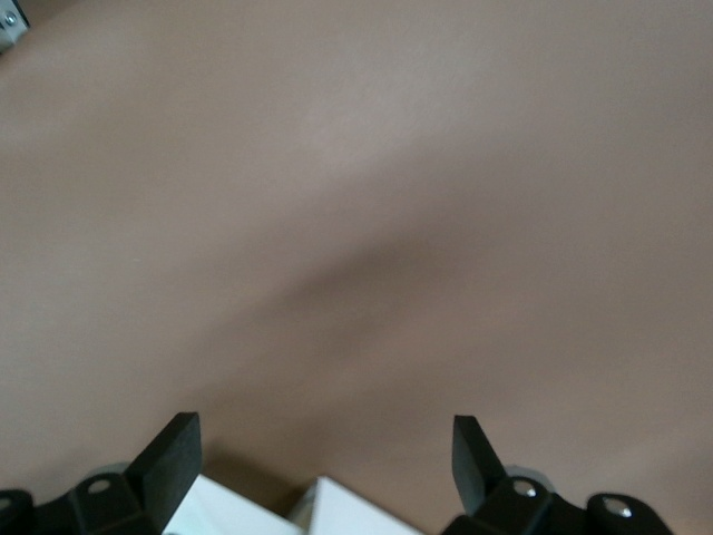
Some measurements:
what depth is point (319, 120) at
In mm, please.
423 mm

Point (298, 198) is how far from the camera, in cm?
44.3 cm

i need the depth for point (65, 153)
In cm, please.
43.8 cm

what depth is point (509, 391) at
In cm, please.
49.2 cm

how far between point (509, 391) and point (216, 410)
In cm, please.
34.4 cm

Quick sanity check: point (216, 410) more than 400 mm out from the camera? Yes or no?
yes

